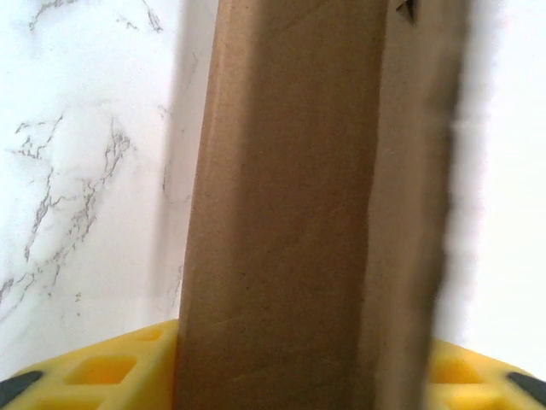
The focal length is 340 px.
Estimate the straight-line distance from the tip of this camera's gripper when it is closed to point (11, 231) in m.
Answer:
0.141

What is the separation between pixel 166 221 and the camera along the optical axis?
0.230 metres

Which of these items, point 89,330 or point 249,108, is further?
point 89,330

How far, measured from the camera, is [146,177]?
21.7cm

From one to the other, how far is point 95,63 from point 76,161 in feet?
0.189

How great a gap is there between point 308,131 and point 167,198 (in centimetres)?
16.9

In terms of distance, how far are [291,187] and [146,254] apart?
16.4 cm

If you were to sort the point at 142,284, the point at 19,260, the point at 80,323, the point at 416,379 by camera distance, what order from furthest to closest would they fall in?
the point at 142,284
the point at 80,323
the point at 19,260
the point at 416,379

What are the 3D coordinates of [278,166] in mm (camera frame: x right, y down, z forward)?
(1, -10, 81)

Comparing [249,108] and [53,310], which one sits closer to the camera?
[249,108]

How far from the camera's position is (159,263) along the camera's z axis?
225 mm

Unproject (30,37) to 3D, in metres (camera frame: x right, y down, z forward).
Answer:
(-0.118, -0.083, 0.163)

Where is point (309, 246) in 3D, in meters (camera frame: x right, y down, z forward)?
(0.009, 0.009, 0.082)

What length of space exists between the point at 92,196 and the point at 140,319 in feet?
0.273

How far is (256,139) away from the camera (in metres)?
0.081

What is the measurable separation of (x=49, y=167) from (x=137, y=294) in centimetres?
9.1

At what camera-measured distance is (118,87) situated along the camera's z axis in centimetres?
20.0

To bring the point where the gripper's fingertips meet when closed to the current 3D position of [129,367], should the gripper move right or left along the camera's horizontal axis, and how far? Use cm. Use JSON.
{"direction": "left", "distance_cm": 3.1}

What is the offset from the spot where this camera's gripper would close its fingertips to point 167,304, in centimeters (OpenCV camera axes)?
(-7.3, 3.0, 13.7)

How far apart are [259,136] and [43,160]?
142mm

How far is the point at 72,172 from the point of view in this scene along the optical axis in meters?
0.179

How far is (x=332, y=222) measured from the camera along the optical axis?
0.271 ft

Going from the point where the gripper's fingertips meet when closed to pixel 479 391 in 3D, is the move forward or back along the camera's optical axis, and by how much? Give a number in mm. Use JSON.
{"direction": "back", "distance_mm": 36}

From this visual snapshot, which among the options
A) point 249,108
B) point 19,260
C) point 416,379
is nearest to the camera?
point 416,379

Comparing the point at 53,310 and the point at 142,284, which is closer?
the point at 53,310

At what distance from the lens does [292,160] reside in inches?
3.23

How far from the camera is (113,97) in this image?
19.7cm
